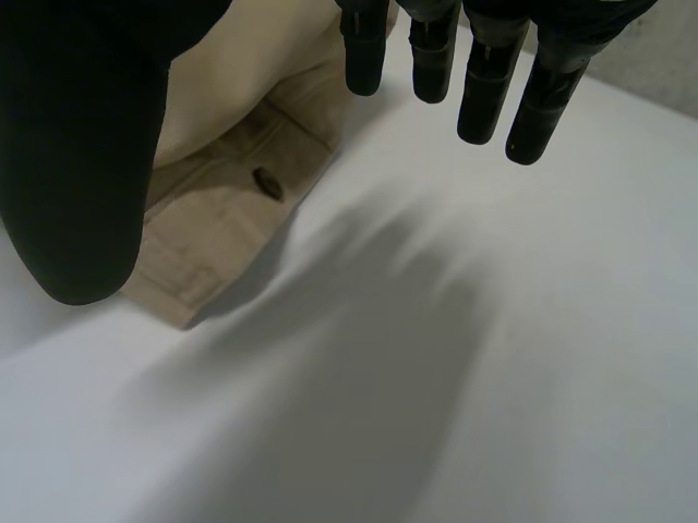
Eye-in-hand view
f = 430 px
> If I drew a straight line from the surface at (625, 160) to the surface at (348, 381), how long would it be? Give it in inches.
16.1 in
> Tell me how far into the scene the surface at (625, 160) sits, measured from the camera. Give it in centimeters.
47.9 cm
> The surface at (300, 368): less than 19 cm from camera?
no
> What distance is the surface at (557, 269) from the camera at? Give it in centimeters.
38.1 cm
